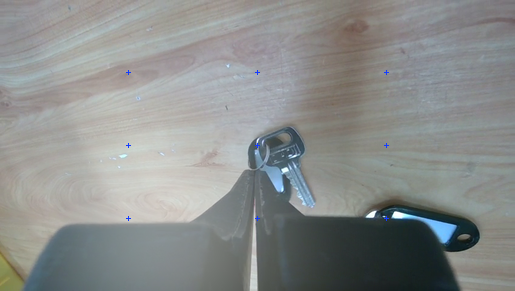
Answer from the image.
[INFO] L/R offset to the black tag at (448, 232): 4.1 inches to the right
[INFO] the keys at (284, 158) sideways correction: 0.9 inches to the right
